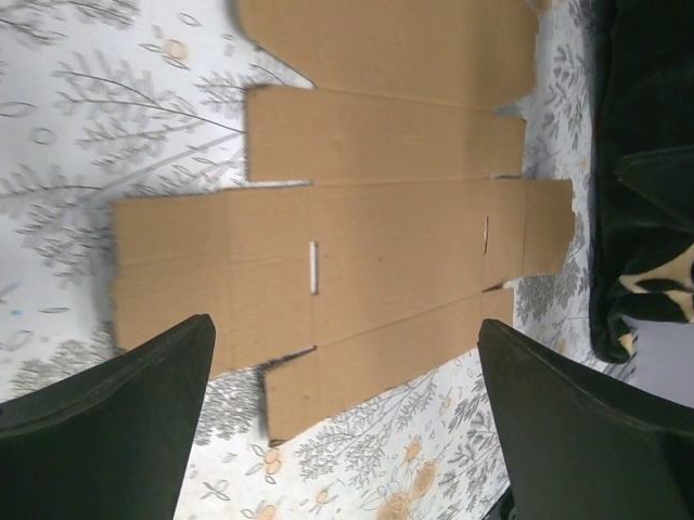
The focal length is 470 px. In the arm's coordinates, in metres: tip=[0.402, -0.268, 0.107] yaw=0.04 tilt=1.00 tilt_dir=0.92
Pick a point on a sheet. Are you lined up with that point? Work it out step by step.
Sheet: at (69, 100)
Where the gripper would land, going straight down: (207, 281)
Offset right in the image ≈ -0.050 m
Offset up in the image ≈ 0.074 m
Image right, in the arm's axes = (cos(yaw), sin(yaw)) = (cos(0.04), sin(0.04)) = (0.999, 0.040)
Image up, in the arm's axes = (-sin(yaw), cos(yaw)) = (-0.040, 0.999)
Move = offset right · image right + offset up · image up = -0.050 · (0.999, 0.040) + 0.074 · (-0.040, 0.999) = (-0.053, 0.072) m
Goal = tip + move = (0.402, -0.268) + (-0.053, 0.072) = (0.349, -0.196) m
Length of the move = √((-0.053)² + 0.072²) = 0.089 m
Lined up (within 0.02 m)? 0.089 ≥ 0.02, so no
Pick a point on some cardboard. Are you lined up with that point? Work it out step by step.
Cardboard: at (350, 264)
Where the gripper would land, going straight down: (207, 281)
Offset right in the image ≈ 0.090 m
Offset up in the image ≈ -0.003 m
Image right, in the arm's axes = (cos(yaw), sin(yaw)) = (cos(0.04), sin(0.04)) = (0.999, 0.040)
Image up, in the arm's axes = (-sin(yaw), cos(yaw)) = (-0.040, 0.999)
Move = offset right · image right + offset up · image up = 0.090 · (0.999, 0.040) + (-0.003) · (-0.040, 0.999) = (0.090, 0.001) m
Goal = tip + move = (0.402, -0.268) + (0.090, 0.001) = (0.492, -0.267) m
Length of the move = √(0.090² + 0.001²) = 0.090 m
Lined up (within 0.02 m)? 0.090 ≥ 0.02, so no
